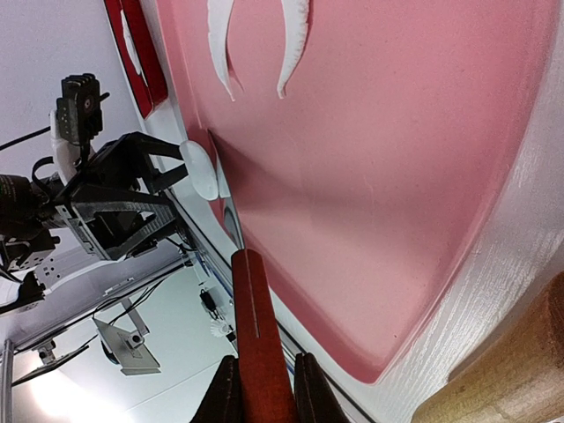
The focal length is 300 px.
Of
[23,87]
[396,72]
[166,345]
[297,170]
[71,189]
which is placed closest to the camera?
[396,72]

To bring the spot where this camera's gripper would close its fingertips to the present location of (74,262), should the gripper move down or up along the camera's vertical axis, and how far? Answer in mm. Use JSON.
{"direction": "down", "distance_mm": 46}

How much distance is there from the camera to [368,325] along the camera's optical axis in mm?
148

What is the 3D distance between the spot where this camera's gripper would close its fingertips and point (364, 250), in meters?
0.057

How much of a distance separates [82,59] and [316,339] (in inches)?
29.44

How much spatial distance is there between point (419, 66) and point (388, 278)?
8.3cm

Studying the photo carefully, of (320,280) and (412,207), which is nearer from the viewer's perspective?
(412,207)

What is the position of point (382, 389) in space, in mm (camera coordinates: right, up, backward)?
(73, -119, -173)

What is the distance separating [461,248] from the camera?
76mm

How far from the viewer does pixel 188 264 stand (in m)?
0.929

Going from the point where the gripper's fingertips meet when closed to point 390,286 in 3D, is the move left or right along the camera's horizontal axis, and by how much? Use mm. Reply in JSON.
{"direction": "right", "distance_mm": 45}

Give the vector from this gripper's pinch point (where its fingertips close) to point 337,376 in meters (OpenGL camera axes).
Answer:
(0.055, -0.101, -0.155)

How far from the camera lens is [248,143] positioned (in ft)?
0.562

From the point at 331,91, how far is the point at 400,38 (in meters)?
0.034

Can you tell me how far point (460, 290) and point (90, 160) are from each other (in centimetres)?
28.3

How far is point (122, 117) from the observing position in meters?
0.670

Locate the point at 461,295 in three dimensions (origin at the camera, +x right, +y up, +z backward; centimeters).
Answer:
(6.2, -2.8, -8.5)

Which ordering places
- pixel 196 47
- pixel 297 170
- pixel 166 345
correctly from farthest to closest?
1. pixel 166 345
2. pixel 196 47
3. pixel 297 170

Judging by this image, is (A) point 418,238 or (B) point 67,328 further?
(B) point 67,328

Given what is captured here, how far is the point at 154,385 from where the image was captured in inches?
60.81

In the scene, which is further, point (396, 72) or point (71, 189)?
point (71, 189)

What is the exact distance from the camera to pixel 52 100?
0.551 m

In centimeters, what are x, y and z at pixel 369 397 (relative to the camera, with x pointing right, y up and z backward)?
(7.5, -14.8, -20.3)

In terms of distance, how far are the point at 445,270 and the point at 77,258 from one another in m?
0.609

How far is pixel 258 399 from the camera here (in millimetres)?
69

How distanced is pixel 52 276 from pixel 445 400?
2.018ft

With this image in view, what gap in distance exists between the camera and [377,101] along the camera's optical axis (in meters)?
0.080
